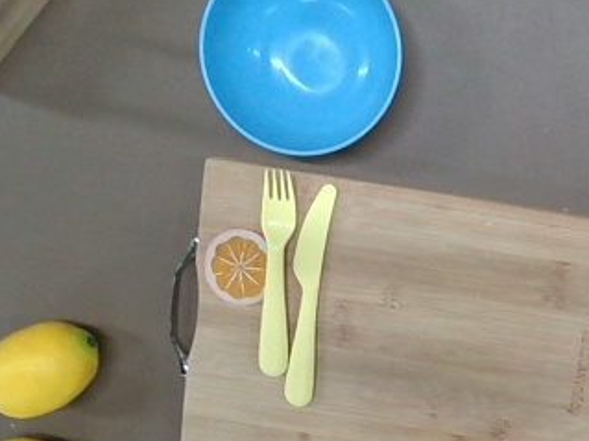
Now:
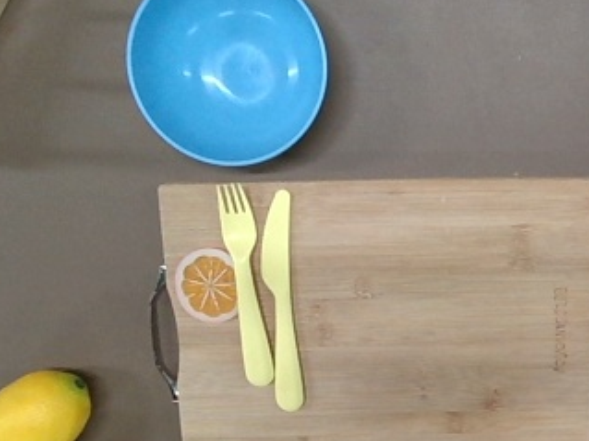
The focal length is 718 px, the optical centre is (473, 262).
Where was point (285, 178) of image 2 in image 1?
[334, 173]
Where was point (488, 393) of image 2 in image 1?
[497, 423]
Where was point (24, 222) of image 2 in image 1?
[65, 170]
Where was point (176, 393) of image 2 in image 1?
[185, 368]
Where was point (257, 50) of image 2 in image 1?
[330, 42]
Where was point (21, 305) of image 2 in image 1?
[46, 252]
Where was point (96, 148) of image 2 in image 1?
[151, 109]
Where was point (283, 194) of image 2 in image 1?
[329, 189]
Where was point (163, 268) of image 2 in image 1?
[195, 241]
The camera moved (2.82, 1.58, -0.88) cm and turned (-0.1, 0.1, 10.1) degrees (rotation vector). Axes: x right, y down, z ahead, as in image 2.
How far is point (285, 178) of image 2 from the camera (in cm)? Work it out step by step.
In image 1: (334, 173)
Lens distortion: small
With the camera's turn undone = (334, 173) rotated by (0.1, -0.1, -10.1) degrees = (319, 198)
Disparity in x = 319 - 285 = 34 px
Pixels from centre = 319 - 473 = -154 px
Depth = (focal length * move right - pixels from centre * move ahead) / disparity = (718 * 2.82 - (-154) * (-0.88)) / 34 = (2024.76 - 135.52) / 34 = 1889.24 / 34 = 55.6 cm
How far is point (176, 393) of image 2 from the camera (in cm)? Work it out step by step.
In image 1: (185, 368)
Lens distortion: small
With the camera's turn undone = (185, 368) rotated by (0.1, -0.1, -10.1) degrees = (207, 416)
Disparity in x = 207 - 176 = 31 px
Pixels from centre = 207 - 473 = -266 px
Depth = (focal length * move right - pixels from centre * move ahead) / disparity = (718 * 2.82 - (-266) * (-0.88)) / 31 = (2024.76 - 234.08) / 31 = 1790.68 / 31 = 57.8 cm
